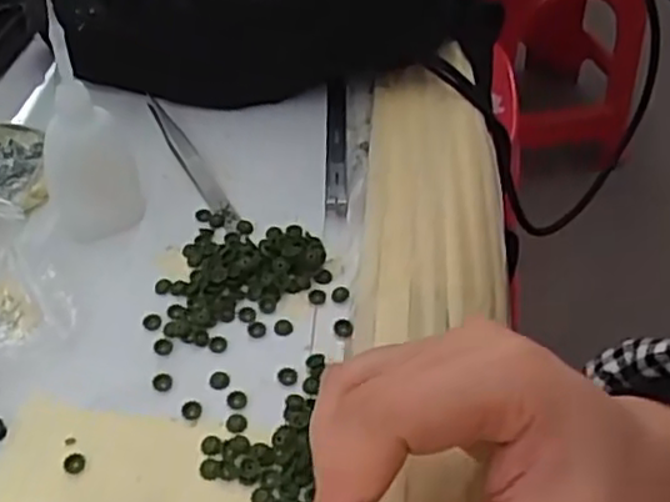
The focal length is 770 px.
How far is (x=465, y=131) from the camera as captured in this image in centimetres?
45.5

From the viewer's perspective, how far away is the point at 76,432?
0.30m

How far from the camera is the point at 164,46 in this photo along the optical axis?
0.43 meters

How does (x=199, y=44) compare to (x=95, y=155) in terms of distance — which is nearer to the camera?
(x=95, y=155)

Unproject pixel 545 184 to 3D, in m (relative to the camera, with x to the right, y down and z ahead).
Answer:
(0.375, -0.122, 1.437)

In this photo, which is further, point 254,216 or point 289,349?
point 254,216

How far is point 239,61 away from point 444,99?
122mm

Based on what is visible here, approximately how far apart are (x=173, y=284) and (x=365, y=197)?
0.11m

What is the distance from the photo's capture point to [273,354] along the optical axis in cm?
33.2

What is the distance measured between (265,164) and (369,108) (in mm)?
75

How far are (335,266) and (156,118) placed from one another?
15.4 centimetres

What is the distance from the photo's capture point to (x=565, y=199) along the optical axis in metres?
1.45

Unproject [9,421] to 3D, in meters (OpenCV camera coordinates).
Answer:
(-0.131, 0.069, 0.303)

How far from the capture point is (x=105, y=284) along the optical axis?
1.160 feet

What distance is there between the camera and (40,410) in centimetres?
30.6

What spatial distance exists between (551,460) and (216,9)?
29.7cm

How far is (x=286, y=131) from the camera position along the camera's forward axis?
44.0cm

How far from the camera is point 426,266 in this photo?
36.0 centimetres

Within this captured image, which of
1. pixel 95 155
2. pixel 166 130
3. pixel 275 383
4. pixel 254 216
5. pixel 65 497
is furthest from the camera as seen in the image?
pixel 166 130

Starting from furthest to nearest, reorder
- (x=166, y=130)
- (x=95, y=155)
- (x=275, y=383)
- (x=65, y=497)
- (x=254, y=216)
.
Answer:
(x=166, y=130) → (x=254, y=216) → (x=95, y=155) → (x=275, y=383) → (x=65, y=497)

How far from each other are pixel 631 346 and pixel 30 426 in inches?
9.46

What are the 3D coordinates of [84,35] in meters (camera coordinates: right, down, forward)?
(-0.143, -0.123, 0.424)
